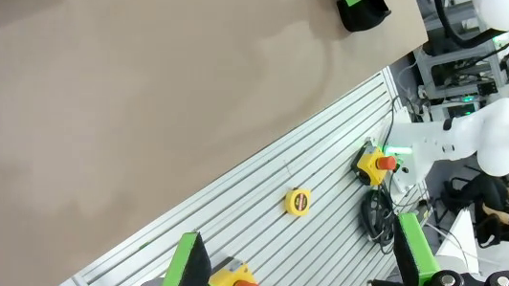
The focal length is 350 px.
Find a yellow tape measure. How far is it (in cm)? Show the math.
Location: (296, 202)
Opposite edges: (297, 188), (297, 216)
Apparent span = 216 - 188 = 28 px
Actual span: about 6.1 cm
Distance from the camera = focal length * actual span / apparent span = 350 * 6.1 / 28 = 76.2 cm
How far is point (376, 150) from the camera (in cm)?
89.9
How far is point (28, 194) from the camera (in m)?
0.313
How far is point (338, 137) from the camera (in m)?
0.887
